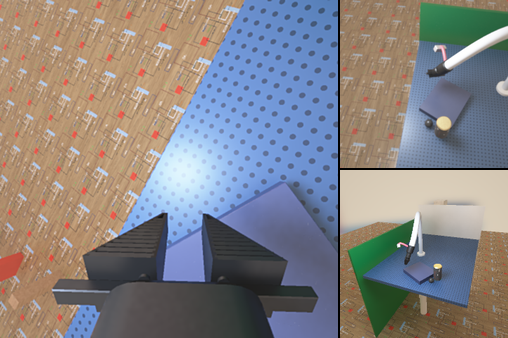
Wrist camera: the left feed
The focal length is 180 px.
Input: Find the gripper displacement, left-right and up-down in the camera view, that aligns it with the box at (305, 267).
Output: right 12.6 centimetres, down 7.8 centimetres
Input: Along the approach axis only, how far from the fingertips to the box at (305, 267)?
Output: 3.1 centimetres
